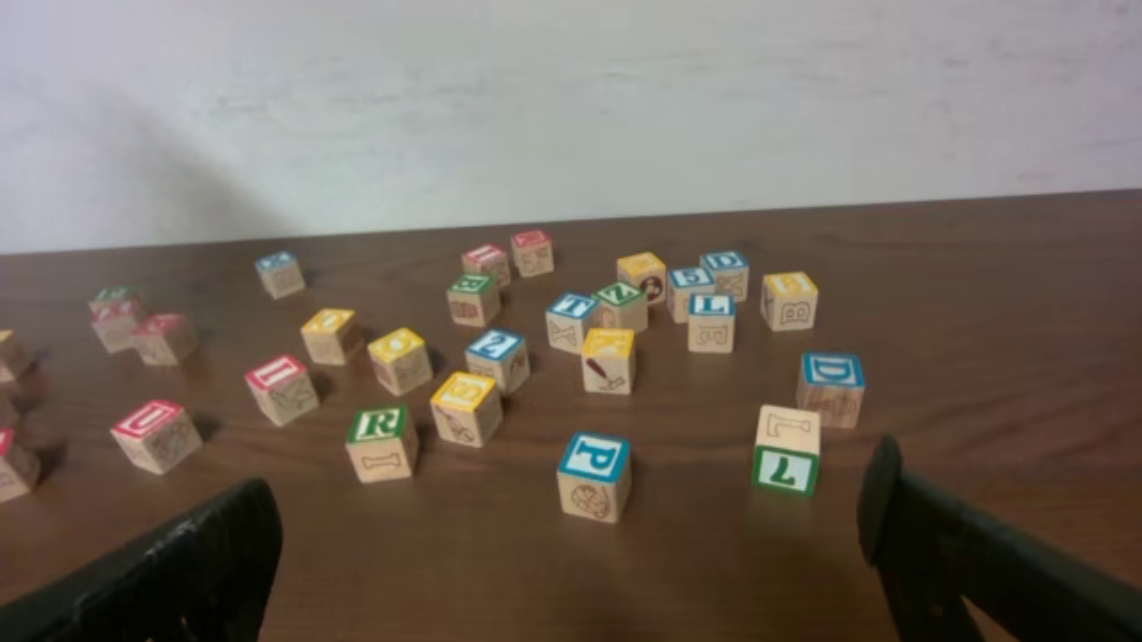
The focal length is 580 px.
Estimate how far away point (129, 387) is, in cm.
43.1
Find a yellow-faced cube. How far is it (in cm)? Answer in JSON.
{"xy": [787, 288], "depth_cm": 40.4}
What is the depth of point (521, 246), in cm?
50.8
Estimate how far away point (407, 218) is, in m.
0.635
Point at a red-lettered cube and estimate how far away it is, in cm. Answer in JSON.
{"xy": [156, 436], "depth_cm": 33.9}
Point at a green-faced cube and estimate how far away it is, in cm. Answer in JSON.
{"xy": [382, 444], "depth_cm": 31.5}
